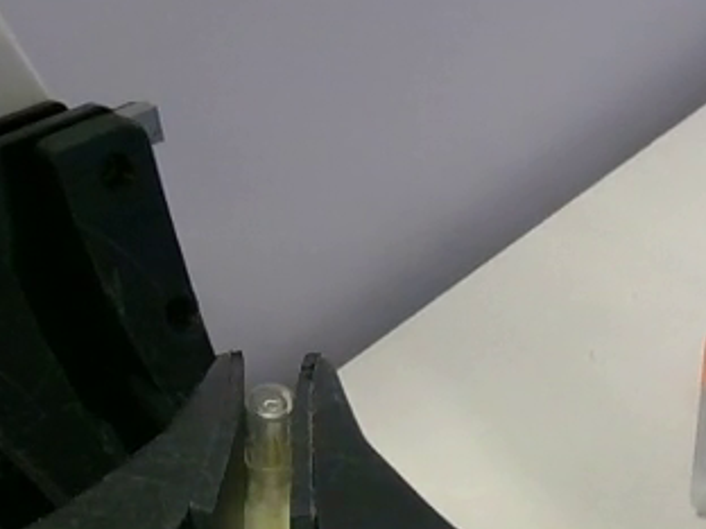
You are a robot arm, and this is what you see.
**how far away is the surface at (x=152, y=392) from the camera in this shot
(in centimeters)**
17.2 cm.

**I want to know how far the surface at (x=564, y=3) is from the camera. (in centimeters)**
75.7 cm.

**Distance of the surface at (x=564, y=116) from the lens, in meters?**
0.791 m.

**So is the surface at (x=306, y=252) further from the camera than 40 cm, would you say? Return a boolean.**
True

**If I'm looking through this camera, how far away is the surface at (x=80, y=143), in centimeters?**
16.7 cm.

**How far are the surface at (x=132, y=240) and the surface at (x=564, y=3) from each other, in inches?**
26.0 in.

